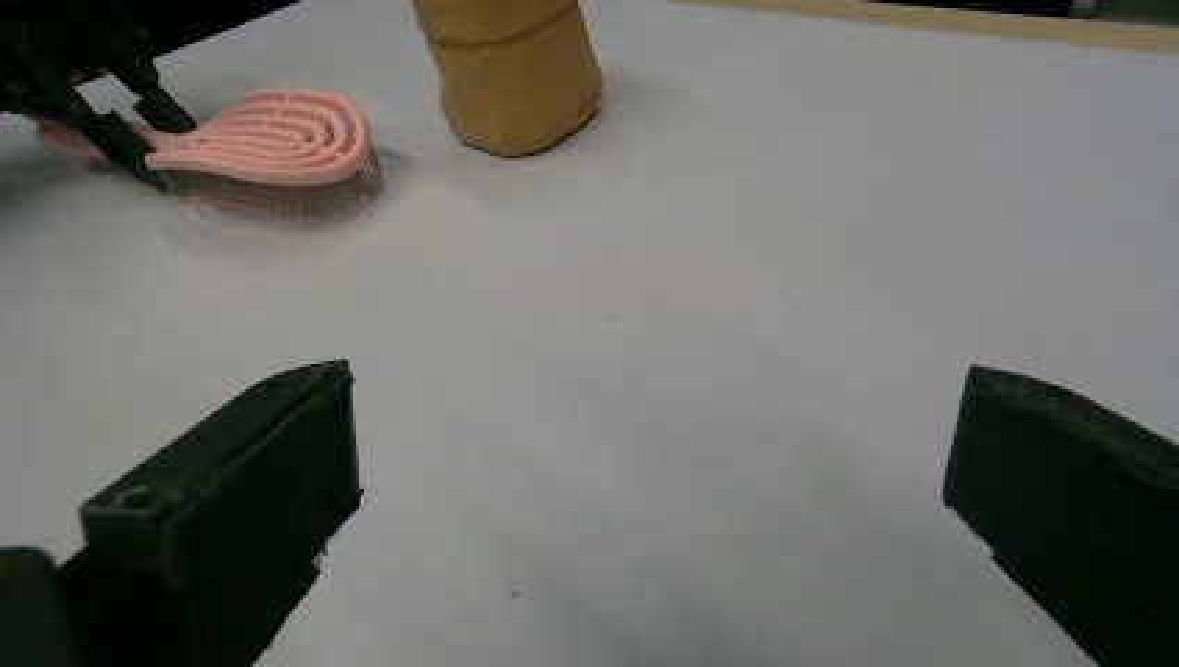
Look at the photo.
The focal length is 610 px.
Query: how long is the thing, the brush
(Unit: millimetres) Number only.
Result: 113
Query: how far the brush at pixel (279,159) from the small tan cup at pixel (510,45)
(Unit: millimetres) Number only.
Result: 118
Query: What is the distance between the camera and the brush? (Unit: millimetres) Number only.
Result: 277
